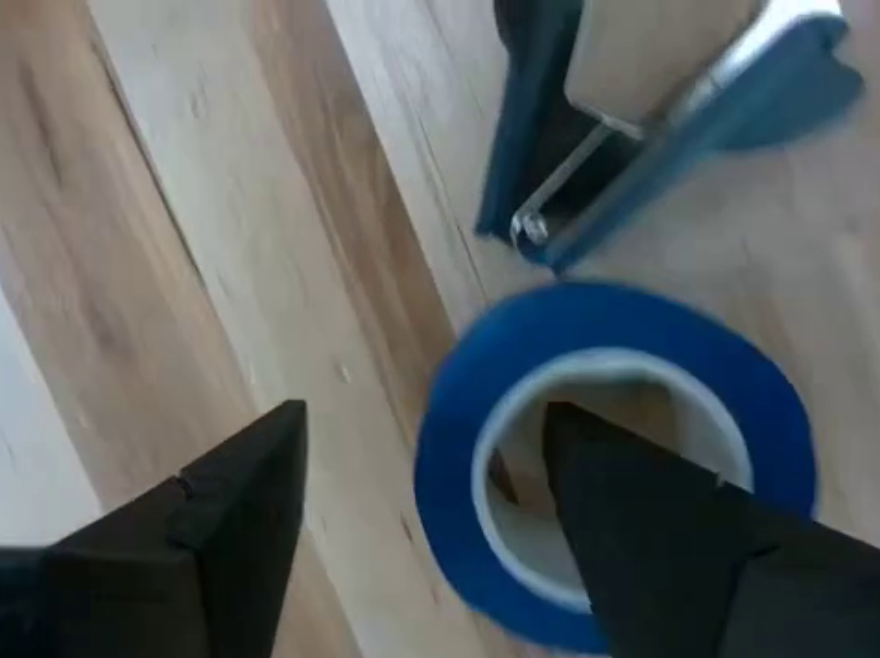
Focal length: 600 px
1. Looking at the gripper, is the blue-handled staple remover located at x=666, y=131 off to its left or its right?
Right.
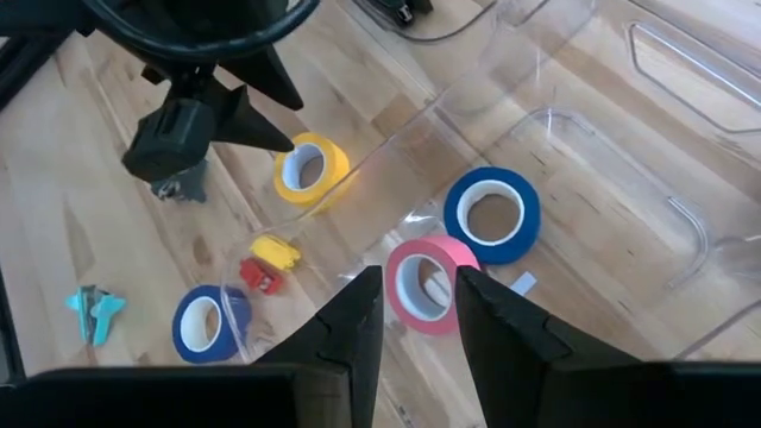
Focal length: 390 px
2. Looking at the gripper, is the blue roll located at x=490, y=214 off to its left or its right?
Right.
